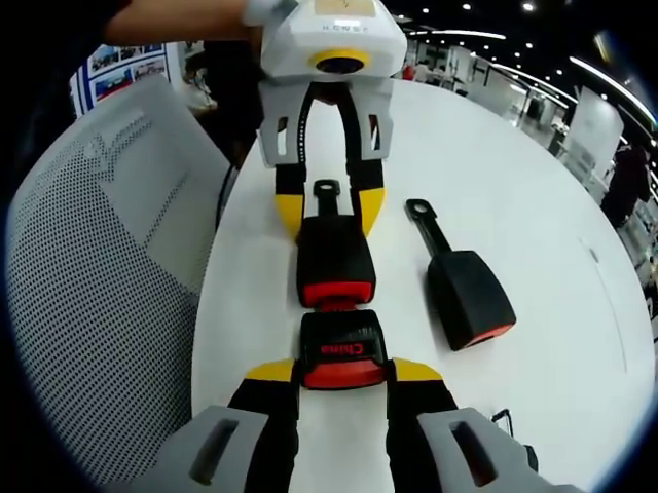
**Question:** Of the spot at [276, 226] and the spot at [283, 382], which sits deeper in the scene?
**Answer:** the spot at [276, 226]

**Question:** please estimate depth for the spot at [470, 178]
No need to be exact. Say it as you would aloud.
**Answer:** twenty-eight centimetres

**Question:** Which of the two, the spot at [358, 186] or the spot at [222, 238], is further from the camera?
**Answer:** the spot at [222, 238]

